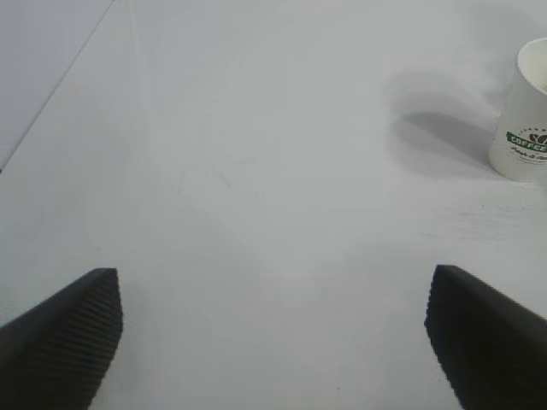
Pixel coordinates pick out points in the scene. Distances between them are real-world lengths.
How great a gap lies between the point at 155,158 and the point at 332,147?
191 mm

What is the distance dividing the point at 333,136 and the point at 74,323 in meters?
0.411

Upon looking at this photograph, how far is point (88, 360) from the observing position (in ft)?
0.342

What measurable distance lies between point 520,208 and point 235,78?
1.134 ft

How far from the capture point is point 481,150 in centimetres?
46.4

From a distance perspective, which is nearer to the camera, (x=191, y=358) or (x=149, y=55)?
(x=191, y=358)

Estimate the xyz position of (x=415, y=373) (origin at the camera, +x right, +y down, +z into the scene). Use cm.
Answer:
(10.6, 13.9, 34.3)

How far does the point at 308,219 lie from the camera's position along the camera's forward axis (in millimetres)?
425

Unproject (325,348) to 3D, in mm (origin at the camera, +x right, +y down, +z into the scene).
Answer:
(37, 125, 357)

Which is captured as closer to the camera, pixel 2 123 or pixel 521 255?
pixel 521 255

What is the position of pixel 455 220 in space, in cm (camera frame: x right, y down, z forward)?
(16.6, 2.6, 41.7)

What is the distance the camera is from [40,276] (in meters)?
0.405

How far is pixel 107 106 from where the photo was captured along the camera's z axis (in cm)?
52.5

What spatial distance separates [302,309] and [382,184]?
0.506 ft

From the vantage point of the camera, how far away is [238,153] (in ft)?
1.561

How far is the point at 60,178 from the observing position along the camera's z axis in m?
0.466

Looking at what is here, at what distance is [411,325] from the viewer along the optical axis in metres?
0.363

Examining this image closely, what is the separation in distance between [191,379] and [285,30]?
44.7 centimetres

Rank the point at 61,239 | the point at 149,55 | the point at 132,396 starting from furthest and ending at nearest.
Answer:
the point at 149,55, the point at 61,239, the point at 132,396

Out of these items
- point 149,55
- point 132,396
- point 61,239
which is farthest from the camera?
point 149,55

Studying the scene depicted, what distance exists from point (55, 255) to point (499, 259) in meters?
0.405

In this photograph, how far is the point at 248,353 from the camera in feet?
1.171

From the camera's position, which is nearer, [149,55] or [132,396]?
[132,396]
